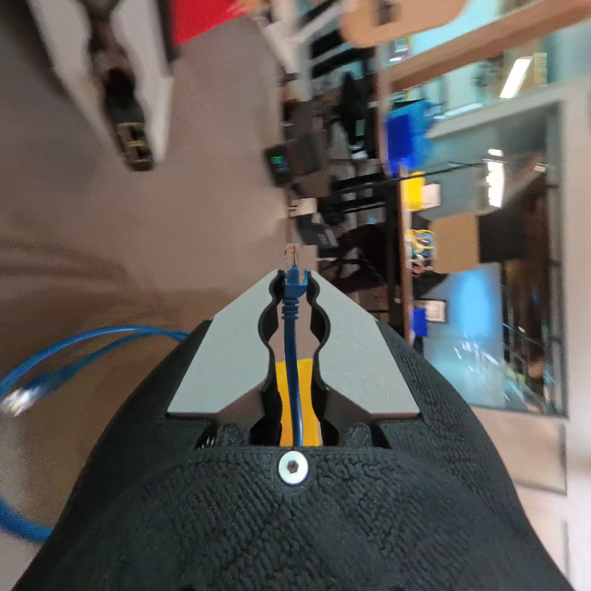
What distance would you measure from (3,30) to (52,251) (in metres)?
0.166

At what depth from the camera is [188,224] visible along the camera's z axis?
0.334 metres

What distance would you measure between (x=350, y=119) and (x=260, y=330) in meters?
2.739

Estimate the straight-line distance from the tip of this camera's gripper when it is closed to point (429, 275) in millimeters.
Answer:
2343

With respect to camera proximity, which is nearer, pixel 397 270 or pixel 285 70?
pixel 285 70

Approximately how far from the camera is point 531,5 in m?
1.913

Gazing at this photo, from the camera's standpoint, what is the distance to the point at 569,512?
117.35 inches

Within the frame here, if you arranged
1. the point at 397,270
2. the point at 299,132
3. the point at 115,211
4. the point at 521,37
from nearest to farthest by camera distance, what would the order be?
the point at 115,211 < the point at 299,132 < the point at 397,270 < the point at 521,37

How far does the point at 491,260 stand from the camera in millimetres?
1366

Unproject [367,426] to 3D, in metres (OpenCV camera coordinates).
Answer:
(0.017, 0.032, 0.061)

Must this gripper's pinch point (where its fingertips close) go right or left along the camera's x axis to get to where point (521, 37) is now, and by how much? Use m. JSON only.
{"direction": "right", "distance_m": 1.833}

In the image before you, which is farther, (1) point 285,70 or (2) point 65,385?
(1) point 285,70

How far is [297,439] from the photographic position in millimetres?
165

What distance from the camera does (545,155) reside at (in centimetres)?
299.3

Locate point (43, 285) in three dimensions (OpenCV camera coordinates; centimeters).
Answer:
(-20.8, -0.8, 20.5)

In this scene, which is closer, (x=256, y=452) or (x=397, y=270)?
(x=256, y=452)

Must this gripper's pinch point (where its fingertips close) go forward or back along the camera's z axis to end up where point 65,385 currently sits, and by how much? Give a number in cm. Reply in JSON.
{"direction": "forward", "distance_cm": 6.2}

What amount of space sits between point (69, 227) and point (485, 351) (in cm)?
423.4

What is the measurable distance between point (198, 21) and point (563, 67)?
14.863 feet

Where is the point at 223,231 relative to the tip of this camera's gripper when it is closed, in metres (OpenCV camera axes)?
(-0.114, -0.089, 0.242)

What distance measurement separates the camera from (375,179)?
200.3 centimetres

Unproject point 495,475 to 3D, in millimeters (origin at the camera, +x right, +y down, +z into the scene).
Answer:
(42, 38, 52)

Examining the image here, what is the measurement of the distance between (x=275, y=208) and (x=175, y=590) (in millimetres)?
549

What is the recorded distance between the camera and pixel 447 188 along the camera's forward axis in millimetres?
3342

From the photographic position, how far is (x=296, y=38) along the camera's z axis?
56.9 cm

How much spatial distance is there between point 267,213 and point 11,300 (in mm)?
395

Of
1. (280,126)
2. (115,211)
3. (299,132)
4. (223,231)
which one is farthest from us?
(299,132)
